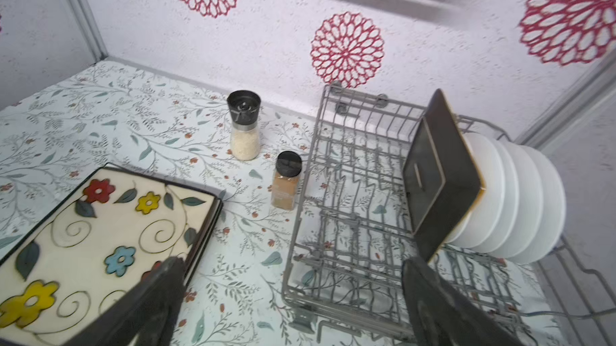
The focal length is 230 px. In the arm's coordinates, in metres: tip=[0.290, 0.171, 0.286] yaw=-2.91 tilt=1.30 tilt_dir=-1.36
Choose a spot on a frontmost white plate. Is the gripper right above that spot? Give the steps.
Frontmost white plate: at (552, 220)
Going straight down, the gripper lands: below the image
Error right in the image ≈ 0.356 m
Error up in the image ≈ 0.116 m
Image right, in the arm's axes = (cos(yaw), sin(yaw)) = (cos(-2.91), sin(-2.91)) = (-0.973, -0.230)
Image up, in the arm's axes = (-sin(yaw), cos(yaw)) = (0.230, -0.973)
Move = error right × image right + error up × image up = 0.356 × (-0.973, -0.230) + 0.116 × (0.230, -0.973) = (-0.320, -0.195) m
Goal = tip + move = (0.290, 0.171) + (-0.320, -0.195) = (-0.030, -0.024) m
Length of the move = √((-0.320)² + (-0.195)²) = 0.375 m
Lined up (within 0.02 m)? 0.375 ≥ 0.02, so no
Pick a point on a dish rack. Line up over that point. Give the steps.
Dish rack: at (352, 242)
Going straight down, the gripper lands: below the image
Error right in the image ≈ 0.126 m
Error up in the image ≈ 0.142 m
Image right, in the arm's axes = (cos(yaw), sin(yaw)) = (cos(-2.91), sin(-2.91)) = (-0.973, -0.230)
Image up, in the arm's axes = (-sin(yaw), cos(yaw)) = (0.230, -0.973)
Move = error right × image right + error up × image up = 0.126 × (-0.973, -0.230) + 0.142 × (0.230, -0.973) = (-0.090, -0.167) m
Goal = tip + move = (0.290, 0.171) + (-0.090, -0.167) = (0.200, 0.004) m
Length of the move = √((-0.090)² + (-0.167)²) = 0.190 m
Lined up before moving (within 0.02 m)? 0.190 ≥ 0.02, so no
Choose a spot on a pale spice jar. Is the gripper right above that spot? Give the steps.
Pale spice jar: at (289, 161)
Going straight down, the gripper lands: below the image
Error right in the image ≈ 0.009 m
Error up in the image ≈ 0.214 m
Image right, in the arm's axes = (cos(yaw), sin(yaw)) = (cos(-2.91), sin(-2.91)) = (-0.973, -0.230)
Image up, in the arm's axes = (-sin(yaw), cos(yaw)) = (0.230, -0.973)
Move = error right × image right + error up × image up = 0.009 × (-0.973, -0.230) + 0.214 × (0.230, -0.973) = (0.040, -0.210) m
Goal = tip + move = (0.290, 0.171) + (0.040, -0.210) = (0.330, -0.039) m
Length of the move = √(0.040² + (-0.210)²) = 0.214 m
Lined up (within 0.02 m)? 0.214 ≥ 0.02, so no
